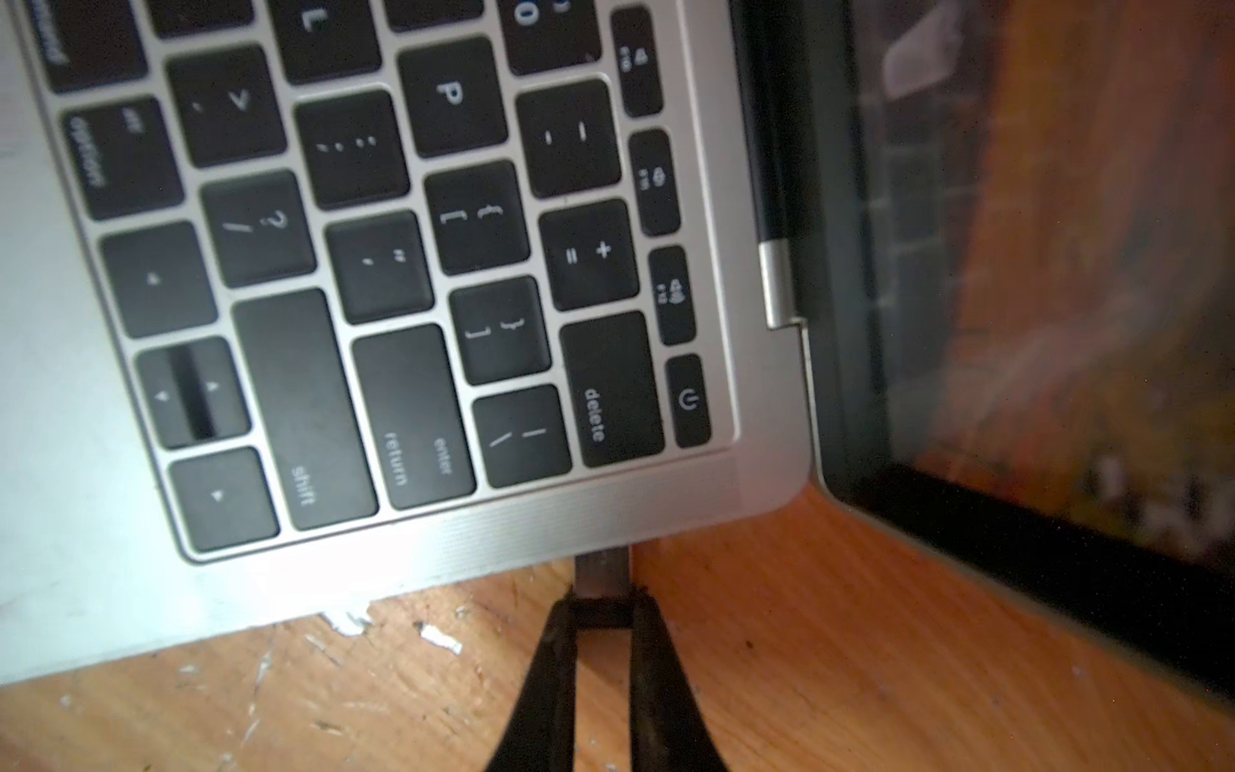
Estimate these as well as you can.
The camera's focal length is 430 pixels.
Prompt: Estimate the distance between the camera and the thing at (602, 572). Answer in metres.
Response: 0.09 m

Prompt: What is the longest dimension of the delete key at (612, 388), in metres?
Response: 0.03 m

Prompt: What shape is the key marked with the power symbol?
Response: It is a narrow rectangle with rounded corners.

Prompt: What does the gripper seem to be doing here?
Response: Plugging in or removing a small device

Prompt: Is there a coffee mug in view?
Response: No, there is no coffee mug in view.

Prompt: How about the delete key at (612, 388), does it exceed 0.03 m across?
Response: no

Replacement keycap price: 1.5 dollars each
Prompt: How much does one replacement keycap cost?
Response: 1.5 dollars

